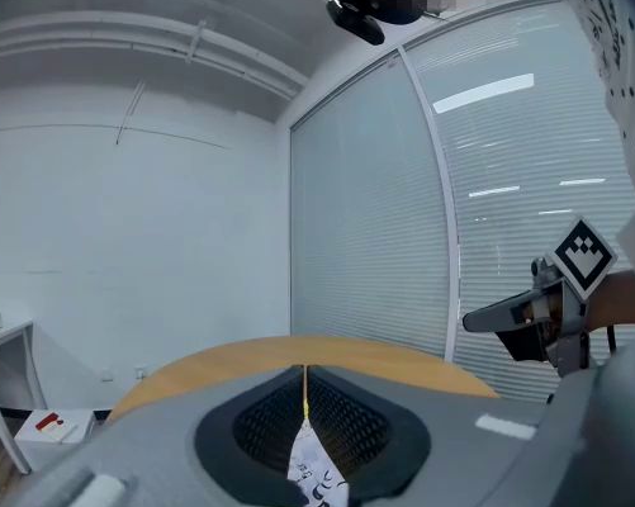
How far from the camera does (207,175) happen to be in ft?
4.649

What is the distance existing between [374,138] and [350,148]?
0.573 ft

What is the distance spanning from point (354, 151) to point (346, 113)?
353 mm

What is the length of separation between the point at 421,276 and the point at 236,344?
2.899 feet

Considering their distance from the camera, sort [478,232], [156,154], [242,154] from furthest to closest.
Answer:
[242,154]
[156,154]
[478,232]

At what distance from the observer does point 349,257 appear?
42.97 inches

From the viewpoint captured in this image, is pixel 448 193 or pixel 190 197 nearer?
pixel 448 193

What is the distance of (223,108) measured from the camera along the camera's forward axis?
5.091 ft

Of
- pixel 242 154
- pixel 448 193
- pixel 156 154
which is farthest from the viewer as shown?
pixel 242 154

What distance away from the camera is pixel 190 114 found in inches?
52.42

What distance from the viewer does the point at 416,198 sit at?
2.737 feet

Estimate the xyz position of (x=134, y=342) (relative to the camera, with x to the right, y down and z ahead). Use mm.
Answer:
(-1259, 591, 904)

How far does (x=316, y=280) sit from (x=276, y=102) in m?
2.178

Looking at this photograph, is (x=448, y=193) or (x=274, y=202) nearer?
(x=448, y=193)

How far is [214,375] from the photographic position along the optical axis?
0.465 m

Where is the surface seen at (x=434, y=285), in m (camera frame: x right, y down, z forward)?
(0.496, 0.129, 0.740)

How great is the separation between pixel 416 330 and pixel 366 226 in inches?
22.73

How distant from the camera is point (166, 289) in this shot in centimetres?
112.2

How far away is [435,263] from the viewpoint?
0.748 meters

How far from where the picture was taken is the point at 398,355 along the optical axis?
64.5 cm

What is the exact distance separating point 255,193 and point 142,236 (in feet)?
3.342

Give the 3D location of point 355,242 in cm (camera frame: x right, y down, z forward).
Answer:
(21.4, -6.2, 107.1)

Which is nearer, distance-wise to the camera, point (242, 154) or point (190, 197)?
point (190, 197)
